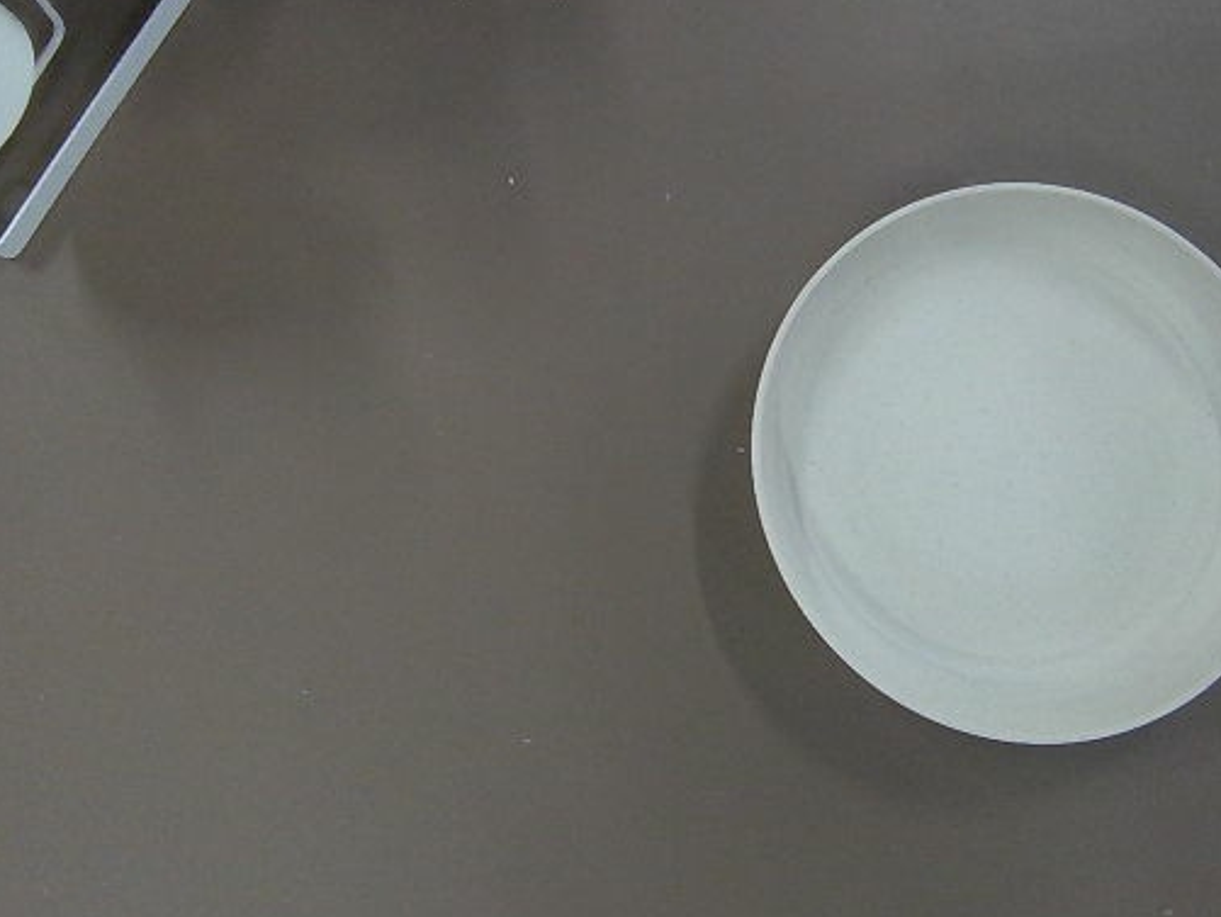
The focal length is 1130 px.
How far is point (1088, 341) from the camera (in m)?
0.427
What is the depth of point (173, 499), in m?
0.414
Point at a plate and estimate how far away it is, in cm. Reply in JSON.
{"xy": [1027, 453], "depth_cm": 42.2}
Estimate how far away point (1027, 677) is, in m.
0.408
